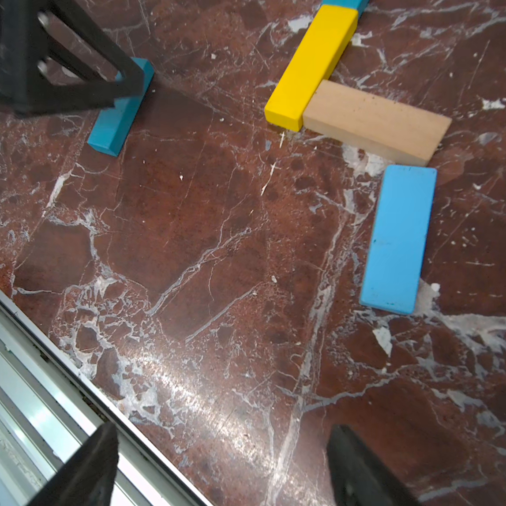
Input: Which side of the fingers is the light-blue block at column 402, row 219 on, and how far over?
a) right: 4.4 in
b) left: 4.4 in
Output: a
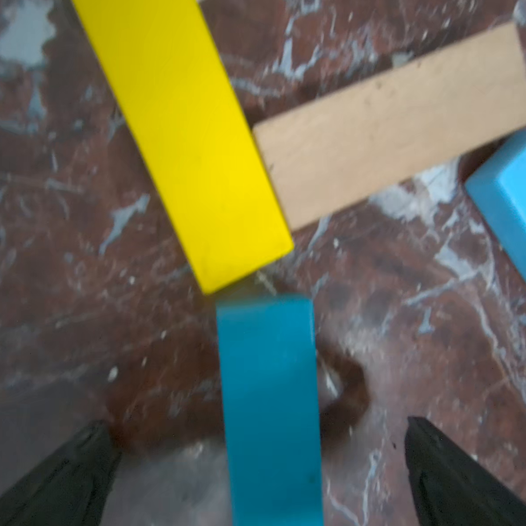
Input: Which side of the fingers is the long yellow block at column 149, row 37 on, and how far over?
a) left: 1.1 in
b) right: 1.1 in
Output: a
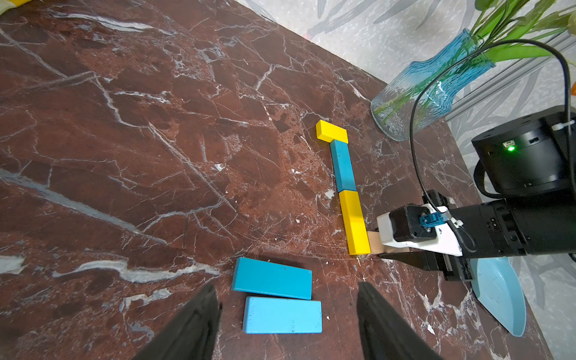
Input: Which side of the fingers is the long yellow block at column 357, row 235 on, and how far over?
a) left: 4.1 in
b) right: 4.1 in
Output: b
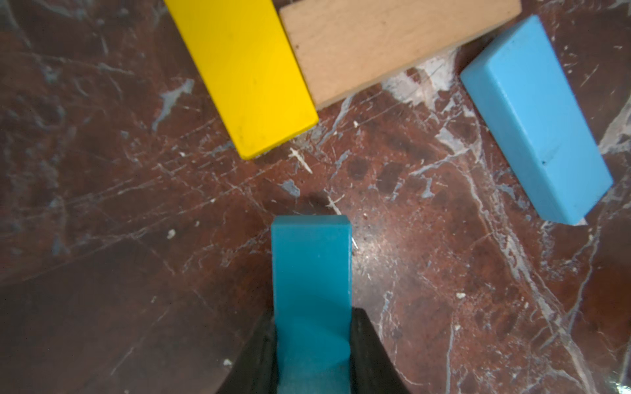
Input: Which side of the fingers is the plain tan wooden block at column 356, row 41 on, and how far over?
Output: right: 0.6 in
